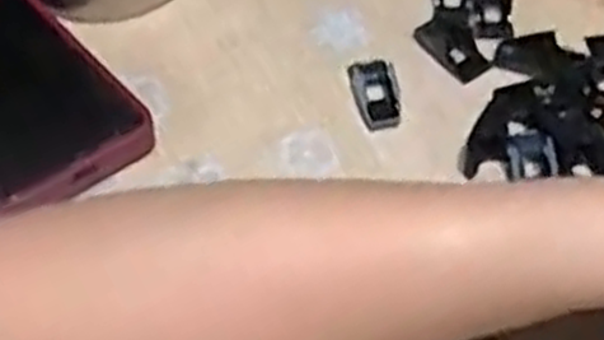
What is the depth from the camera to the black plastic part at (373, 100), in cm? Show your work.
Edge pixels: (369, 61), (382, 131)
Real size parallel to the image plane: about 3.2 cm
Apparent size = sqrt((382 - 369)^2 + (131 - 61)^2) = 71 px
Focal length: about 970 px
Distance = focal length * real size / apparent size = 970 * 3.2 / 71 = 43.7 cm
